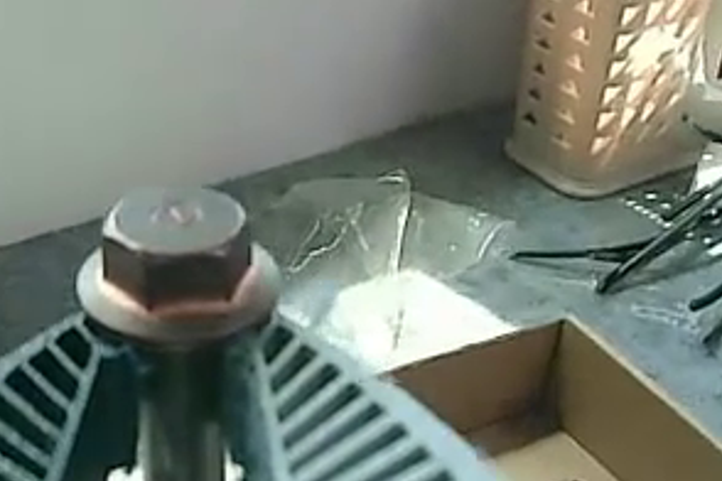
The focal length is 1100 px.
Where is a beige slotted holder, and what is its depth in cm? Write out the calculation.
Location: (620, 11)
Endpoints: (525, 31), (695, 58)
Size in the image = sqrt((695 - 525)**2 + (58 - 31)**2) = 172 px
Actual size ~ 9.4 cm
Distance from the camera = focal length * actual size / size in the image = 1100 * 9.4 / 172 = 60.1 cm
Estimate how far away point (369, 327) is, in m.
0.53
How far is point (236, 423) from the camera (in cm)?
10.9
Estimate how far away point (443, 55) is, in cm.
69.1
